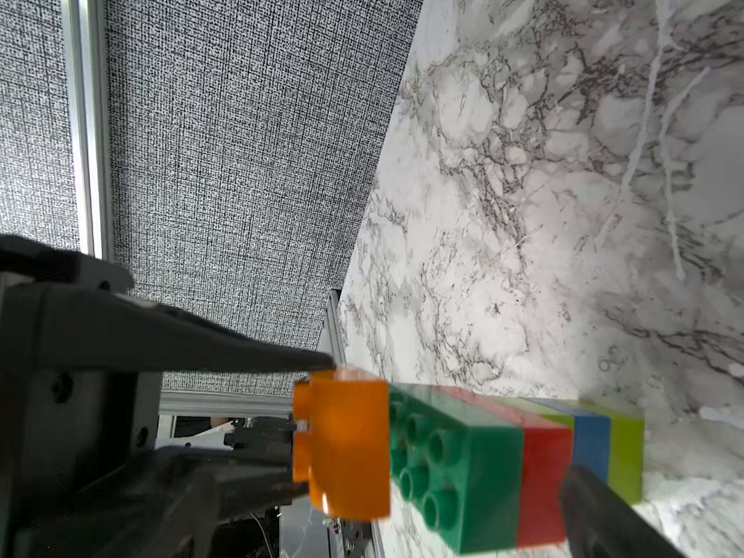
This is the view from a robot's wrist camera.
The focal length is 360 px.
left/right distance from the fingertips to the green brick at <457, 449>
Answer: 0.8 inches right to line up with the green brick at <457, 449>.
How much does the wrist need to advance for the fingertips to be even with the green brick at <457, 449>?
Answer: 0.4 inches or so.
